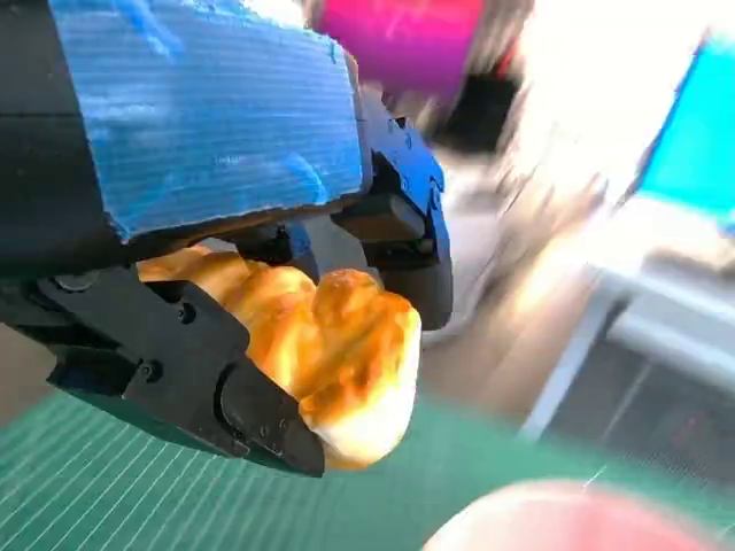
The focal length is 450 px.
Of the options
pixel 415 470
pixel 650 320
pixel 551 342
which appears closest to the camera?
pixel 415 470

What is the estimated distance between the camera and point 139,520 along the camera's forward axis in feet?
0.75

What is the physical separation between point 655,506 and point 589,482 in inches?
1.97

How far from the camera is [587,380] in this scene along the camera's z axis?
3.569 ft

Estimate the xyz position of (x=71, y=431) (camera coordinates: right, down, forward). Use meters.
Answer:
(-0.176, 0.091, 0.267)

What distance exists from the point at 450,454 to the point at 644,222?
1005 millimetres

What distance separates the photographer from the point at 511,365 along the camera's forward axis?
1.40m

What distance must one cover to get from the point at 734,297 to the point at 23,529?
46.79 inches

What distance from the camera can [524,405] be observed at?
1270 mm

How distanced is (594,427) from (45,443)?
1.15 meters

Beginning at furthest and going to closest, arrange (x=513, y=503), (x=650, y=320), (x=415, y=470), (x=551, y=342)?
1. (x=551, y=342)
2. (x=650, y=320)
3. (x=415, y=470)
4. (x=513, y=503)

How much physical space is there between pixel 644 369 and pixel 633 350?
50 millimetres

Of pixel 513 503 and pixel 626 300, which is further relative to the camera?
pixel 626 300

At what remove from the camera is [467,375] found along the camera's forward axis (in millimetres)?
1329

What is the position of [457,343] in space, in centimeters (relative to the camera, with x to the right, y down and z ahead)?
(29.3, 20.9, 144.2)

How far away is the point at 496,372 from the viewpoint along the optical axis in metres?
1.36

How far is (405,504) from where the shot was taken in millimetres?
289

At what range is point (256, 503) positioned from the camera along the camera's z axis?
260mm

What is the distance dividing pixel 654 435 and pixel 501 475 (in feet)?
3.06

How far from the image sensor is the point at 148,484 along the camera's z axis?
0.817ft

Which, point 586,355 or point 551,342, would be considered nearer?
point 586,355

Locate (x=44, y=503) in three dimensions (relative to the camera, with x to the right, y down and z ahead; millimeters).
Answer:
(-163, 114, 226)

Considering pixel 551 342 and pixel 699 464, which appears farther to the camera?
pixel 551 342
